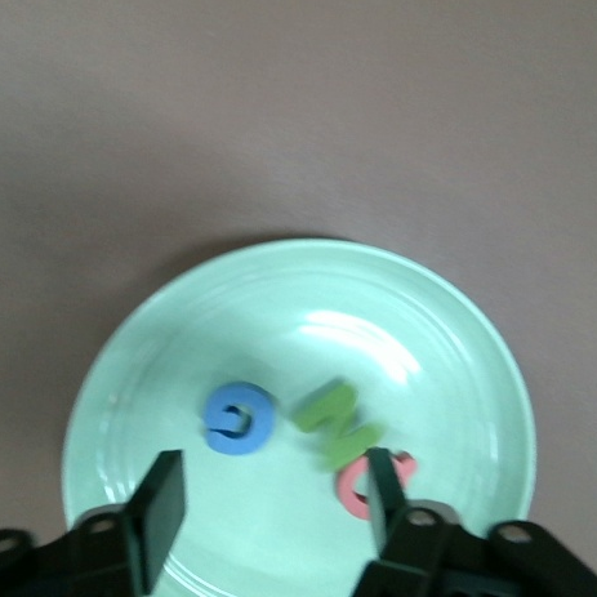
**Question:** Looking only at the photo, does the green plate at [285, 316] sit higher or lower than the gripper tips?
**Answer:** Higher.

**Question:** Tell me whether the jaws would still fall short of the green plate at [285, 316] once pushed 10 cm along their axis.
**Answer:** No.

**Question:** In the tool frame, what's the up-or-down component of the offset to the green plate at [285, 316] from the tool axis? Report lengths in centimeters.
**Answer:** Up by 4.2 cm.

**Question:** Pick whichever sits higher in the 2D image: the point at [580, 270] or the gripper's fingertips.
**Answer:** The point at [580, 270].

